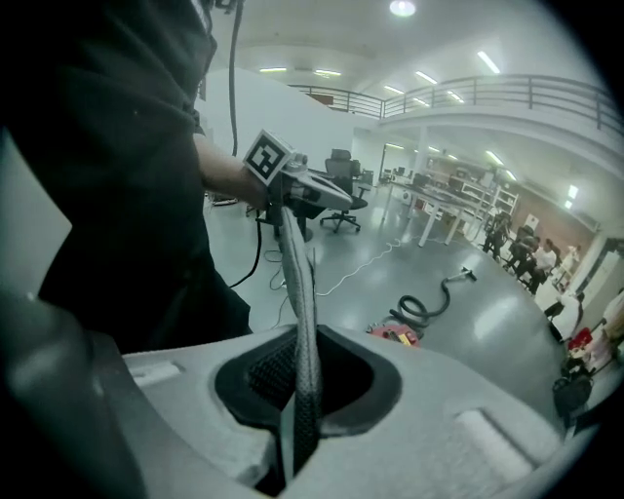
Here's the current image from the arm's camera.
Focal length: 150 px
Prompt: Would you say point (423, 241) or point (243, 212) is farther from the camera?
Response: Probably point (243, 212).

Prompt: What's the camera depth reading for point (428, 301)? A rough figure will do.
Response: Around 1.1 metres.

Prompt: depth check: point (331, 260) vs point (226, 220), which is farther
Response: It would be point (226, 220).

